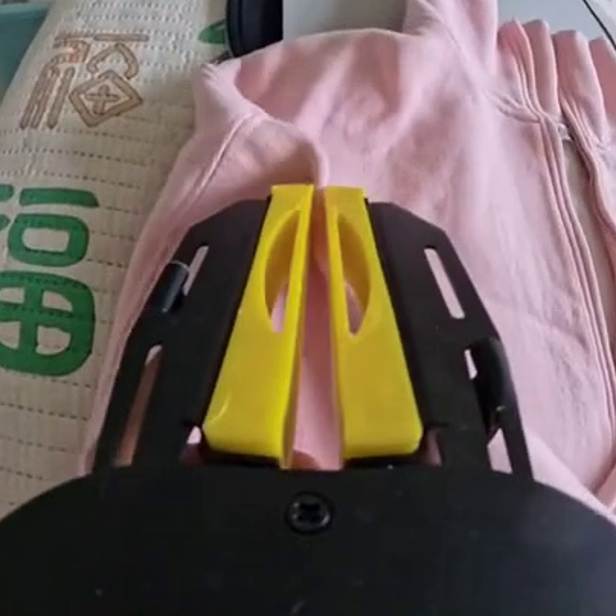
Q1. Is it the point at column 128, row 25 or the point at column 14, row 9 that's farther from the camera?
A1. point at column 14, row 9

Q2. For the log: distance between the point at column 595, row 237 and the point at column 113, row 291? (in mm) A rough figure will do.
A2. 321

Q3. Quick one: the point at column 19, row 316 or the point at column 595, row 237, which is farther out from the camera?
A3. point at column 595, row 237

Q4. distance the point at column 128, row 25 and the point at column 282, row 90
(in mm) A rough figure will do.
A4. 132

